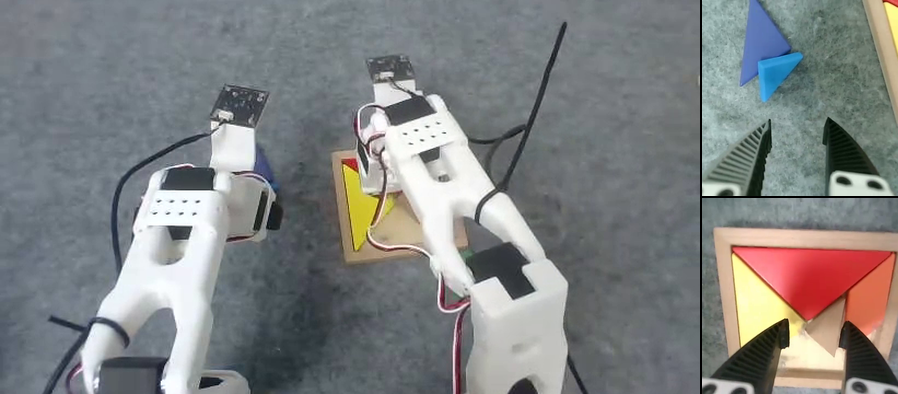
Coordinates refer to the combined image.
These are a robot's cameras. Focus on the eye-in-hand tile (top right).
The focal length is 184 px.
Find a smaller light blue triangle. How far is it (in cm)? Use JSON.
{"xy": [774, 73], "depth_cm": 13.7}
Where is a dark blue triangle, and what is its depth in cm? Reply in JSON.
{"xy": [760, 45], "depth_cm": 13.8}
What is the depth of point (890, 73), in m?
0.14
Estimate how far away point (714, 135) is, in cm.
16.0
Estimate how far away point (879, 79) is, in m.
0.15
